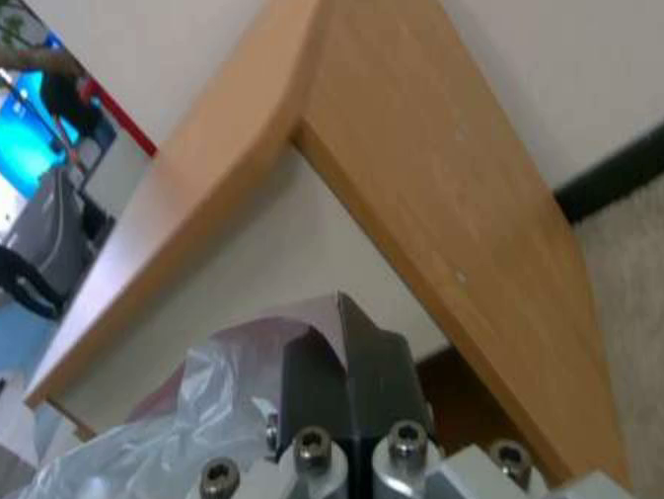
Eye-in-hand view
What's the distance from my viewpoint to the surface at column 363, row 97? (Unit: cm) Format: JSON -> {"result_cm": 31.0}
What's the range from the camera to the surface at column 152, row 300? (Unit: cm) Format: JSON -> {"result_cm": 34.5}
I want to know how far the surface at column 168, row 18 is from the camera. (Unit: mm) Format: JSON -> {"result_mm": 615}
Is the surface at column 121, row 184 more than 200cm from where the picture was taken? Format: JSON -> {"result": false}
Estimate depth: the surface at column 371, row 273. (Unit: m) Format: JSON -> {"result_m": 0.298}
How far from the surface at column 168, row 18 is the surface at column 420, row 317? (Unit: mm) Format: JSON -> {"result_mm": 476}
